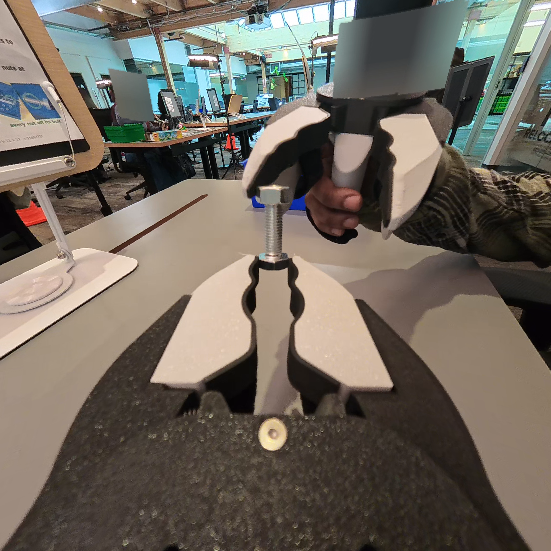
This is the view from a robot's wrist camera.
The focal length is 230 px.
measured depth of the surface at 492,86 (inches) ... 141
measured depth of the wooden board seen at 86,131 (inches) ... 13
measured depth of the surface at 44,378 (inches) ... 9
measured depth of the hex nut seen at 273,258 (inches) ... 5
